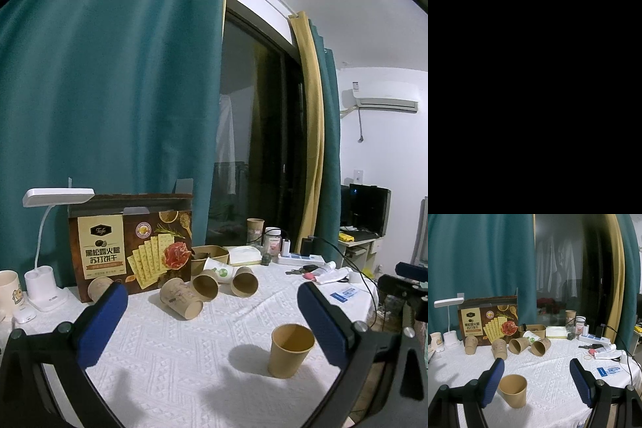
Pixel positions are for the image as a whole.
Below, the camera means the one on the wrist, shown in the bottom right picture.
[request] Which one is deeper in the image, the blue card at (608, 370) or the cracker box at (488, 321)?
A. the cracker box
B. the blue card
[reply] A. the cracker box
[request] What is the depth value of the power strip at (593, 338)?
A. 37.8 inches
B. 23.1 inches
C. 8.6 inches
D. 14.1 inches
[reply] B. 23.1 inches
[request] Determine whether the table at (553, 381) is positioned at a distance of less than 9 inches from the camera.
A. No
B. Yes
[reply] A. No
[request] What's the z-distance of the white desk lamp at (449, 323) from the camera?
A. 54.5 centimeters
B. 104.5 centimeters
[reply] A. 54.5 centimeters
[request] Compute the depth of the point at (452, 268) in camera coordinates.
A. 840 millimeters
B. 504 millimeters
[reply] B. 504 millimeters
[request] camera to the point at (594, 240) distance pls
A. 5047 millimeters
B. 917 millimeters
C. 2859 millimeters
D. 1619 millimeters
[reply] B. 917 millimeters
